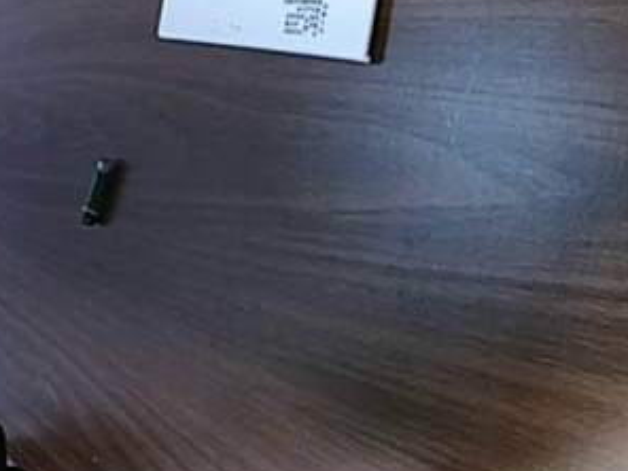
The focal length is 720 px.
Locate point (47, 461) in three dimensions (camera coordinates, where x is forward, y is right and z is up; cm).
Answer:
(47.7, -18.7, -16.6)

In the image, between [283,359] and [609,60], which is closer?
[609,60]

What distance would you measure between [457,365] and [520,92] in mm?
87

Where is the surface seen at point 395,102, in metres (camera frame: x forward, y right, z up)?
(0.247, 0.029, 0.046)

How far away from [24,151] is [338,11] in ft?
1.109

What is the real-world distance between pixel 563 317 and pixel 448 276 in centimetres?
4.3

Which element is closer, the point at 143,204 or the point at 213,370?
the point at 213,370

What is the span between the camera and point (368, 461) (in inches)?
10.02

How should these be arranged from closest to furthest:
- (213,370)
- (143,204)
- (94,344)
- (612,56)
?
(612,56), (213,370), (143,204), (94,344)

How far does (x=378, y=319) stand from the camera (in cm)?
25.3

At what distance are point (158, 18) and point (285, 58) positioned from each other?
11.4cm

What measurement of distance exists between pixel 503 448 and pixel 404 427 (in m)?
0.041

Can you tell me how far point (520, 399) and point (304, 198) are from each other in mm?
117

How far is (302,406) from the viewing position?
11.06 inches

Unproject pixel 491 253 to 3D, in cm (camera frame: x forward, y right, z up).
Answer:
(21.9, 5.5, -0.6)

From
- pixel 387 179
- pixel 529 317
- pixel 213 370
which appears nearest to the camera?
pixel 529 317

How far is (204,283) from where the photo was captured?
33.1 centimetres

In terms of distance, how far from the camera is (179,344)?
0.346 m

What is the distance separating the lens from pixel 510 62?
213mm

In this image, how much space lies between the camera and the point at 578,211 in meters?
0.197

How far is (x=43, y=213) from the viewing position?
477 millimetres

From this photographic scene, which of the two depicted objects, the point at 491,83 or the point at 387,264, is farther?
the point at 387,264

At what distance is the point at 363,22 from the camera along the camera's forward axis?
0.825 feet
